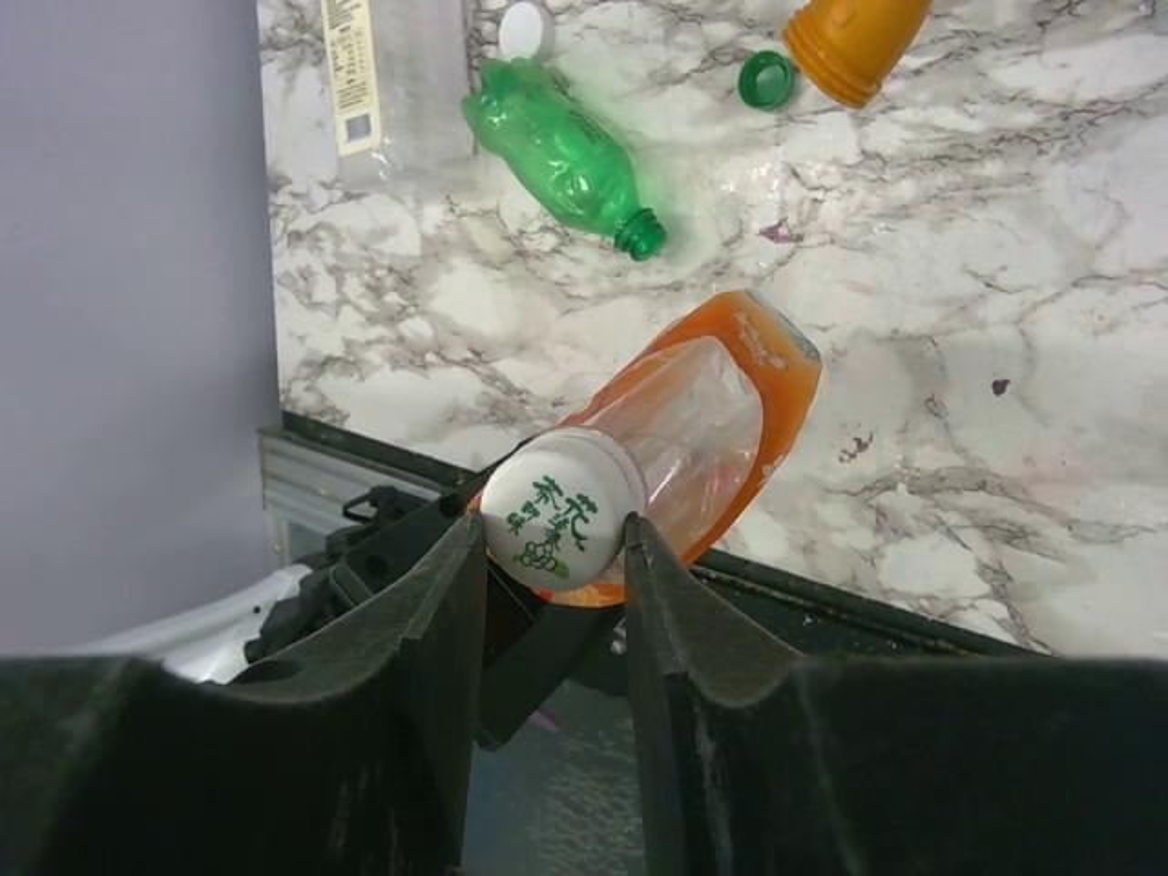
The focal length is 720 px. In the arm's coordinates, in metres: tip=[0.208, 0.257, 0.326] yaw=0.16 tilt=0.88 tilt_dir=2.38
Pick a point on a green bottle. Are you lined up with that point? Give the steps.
Green bottle: pixel (557, 156)
Where the gripper would land if lowered vertically: (561, 537)
Gap right in the picture ≈ -0.198 m
Gap up in the picture ≈ 0.132 m
Picture right, in the arm's axes = (cos(yaw), sin(yaw)) = (cos(0.16), sin(0.16)) = (0.987, 0.159)
Picture up, in the arm's axes = (-sin(yaw), cos(yaw)) = (-0.159, 0.987)
Move = gap right * picture right + gap up * picture up = -0.198 * (0.987, 0.159) + 0.132 * (-0.159, 0.987) = (-0.216, 0.099) m
New position = tip + move = (0.208, 0.257) + (-0.216, 0.099) = (-0.008, 0.356) m
Length of the move = sqrt((-0.216)^2 + 0.099^2) = 0.238 m
Lined up (within 0.02 m)? 0.238 >= 0.02, so no
